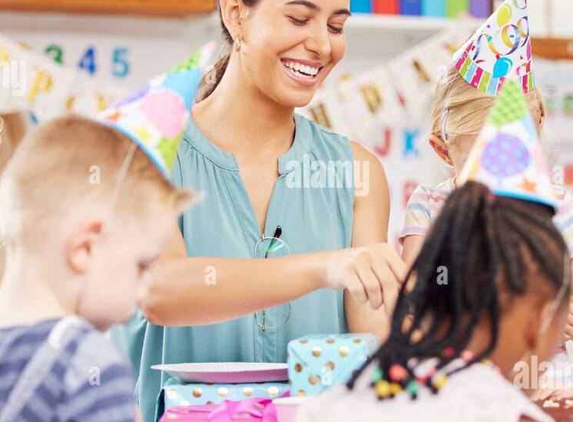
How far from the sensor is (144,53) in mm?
3539

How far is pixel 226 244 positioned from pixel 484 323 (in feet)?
2.69

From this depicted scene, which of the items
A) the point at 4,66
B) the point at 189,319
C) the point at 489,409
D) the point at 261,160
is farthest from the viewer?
the point at 4,66

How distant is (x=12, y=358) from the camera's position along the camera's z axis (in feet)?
2.70

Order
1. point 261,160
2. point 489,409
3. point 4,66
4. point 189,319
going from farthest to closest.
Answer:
1. point 4,66
2. point 261,160
3. point 189,319
4. point 489,409

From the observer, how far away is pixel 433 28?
135 inches

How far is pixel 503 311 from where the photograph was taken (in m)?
0.85

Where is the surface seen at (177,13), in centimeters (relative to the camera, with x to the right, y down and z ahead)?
(-35, -63, 339)

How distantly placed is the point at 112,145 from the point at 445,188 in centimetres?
87

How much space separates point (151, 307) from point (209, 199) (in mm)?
245

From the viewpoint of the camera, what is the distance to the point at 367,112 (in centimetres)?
341

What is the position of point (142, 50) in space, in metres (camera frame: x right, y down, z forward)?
(-0.48, -0.54, 3.54)

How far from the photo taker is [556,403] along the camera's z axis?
1111mm

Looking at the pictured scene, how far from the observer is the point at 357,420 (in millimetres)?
816

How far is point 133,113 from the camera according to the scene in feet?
3.04

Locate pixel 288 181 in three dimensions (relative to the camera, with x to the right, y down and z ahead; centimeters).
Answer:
(0, -5, 170)

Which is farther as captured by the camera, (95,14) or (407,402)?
(95,14)

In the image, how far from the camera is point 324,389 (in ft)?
3.78

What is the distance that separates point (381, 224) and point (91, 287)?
950 mm

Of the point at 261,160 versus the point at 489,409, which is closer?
the point at 489,409

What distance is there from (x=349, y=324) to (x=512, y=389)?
2.77 feet

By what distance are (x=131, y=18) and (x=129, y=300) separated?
2683 mm

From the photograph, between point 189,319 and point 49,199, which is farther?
point 189,319
